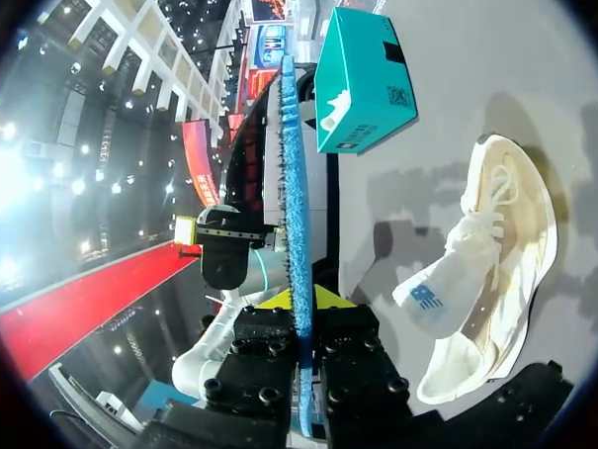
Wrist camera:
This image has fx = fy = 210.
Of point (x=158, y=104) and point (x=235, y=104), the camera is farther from point (x=235, y=104).
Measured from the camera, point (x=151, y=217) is 4.66 meters away.
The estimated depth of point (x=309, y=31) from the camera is 3.38 meters.
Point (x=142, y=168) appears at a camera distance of 4.15 meters.
